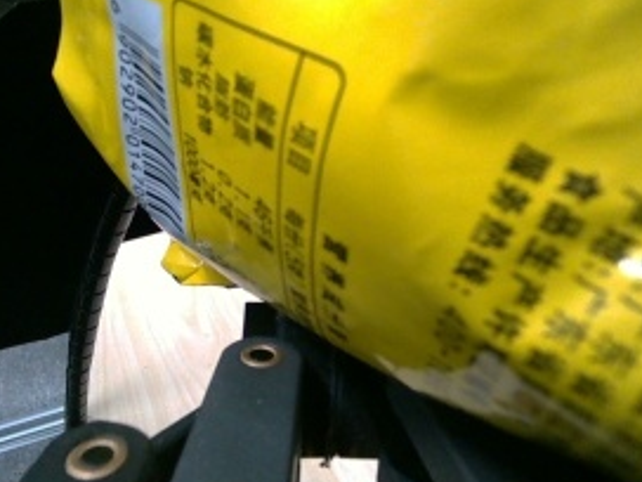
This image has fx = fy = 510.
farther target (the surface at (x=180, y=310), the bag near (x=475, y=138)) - The surface at (x=180, y=310).
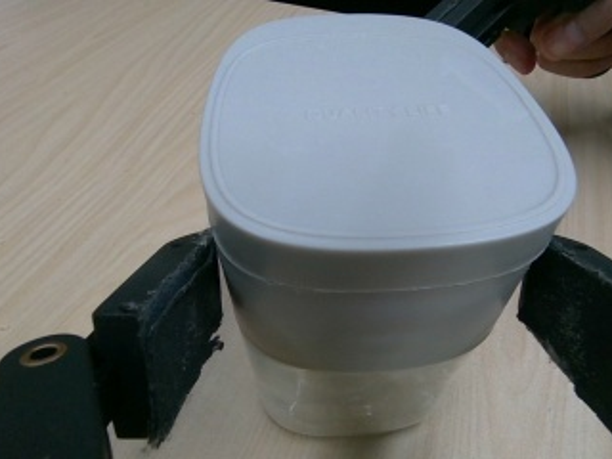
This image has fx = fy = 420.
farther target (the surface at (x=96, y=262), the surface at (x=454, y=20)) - The surface at (x=96, y=262).
